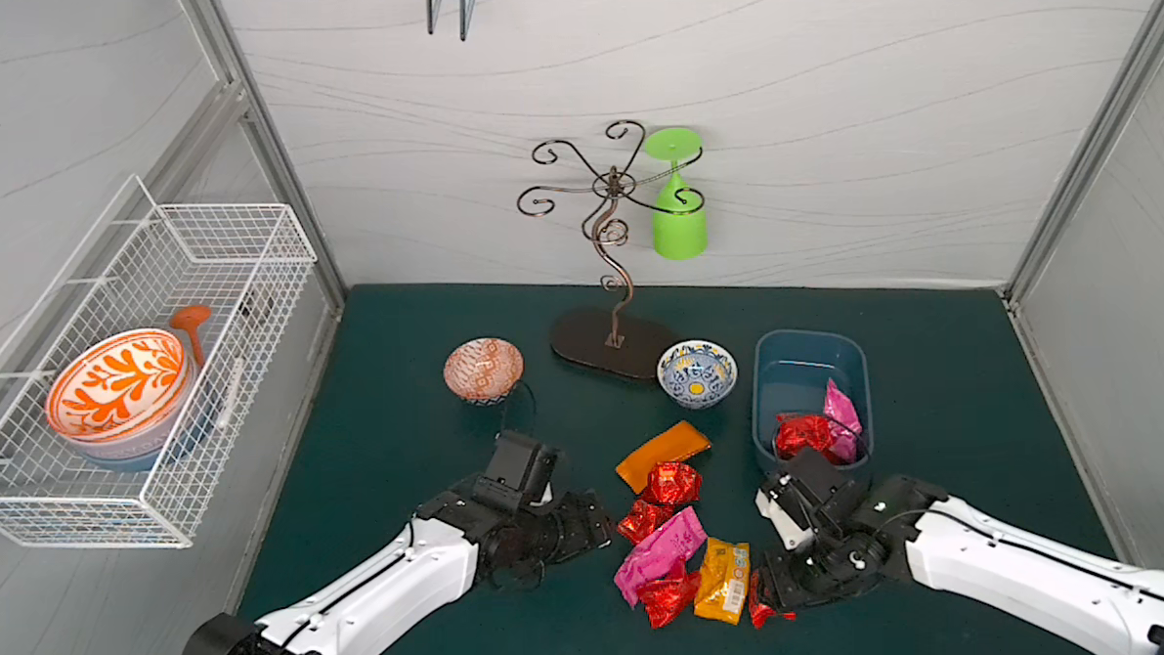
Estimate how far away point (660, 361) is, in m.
1.078
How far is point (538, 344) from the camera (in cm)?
115.8
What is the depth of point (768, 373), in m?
1.121
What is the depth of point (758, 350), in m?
1.077
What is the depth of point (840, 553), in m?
0.624
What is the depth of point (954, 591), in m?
0.574
